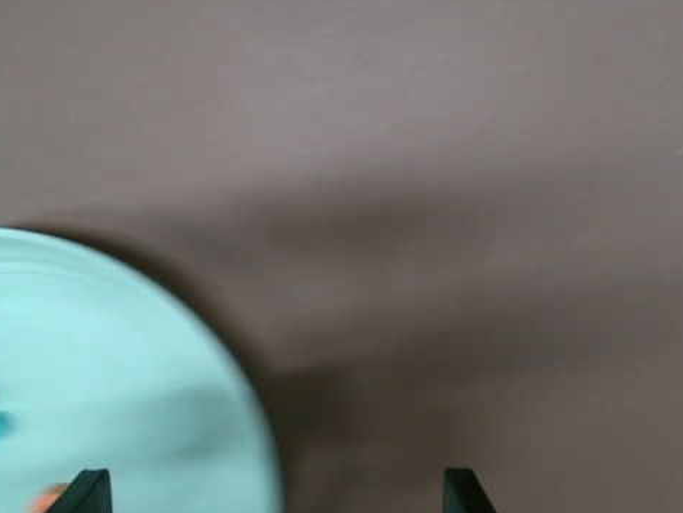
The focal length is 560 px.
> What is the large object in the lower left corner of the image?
It is a round, light turquoise object that resembles a plate.
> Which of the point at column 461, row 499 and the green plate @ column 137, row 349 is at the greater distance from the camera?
the green plate @ column 137, row 349
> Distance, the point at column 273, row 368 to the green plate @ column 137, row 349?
5.3 cm
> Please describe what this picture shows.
The picture shows a blurry close view of a brownish-grey surface with shadows across it, part of a round light turquoise object resembling a plate at the lower left, small orange and blue items partly visible over it, and two dark gripper tips at the bottom edge.
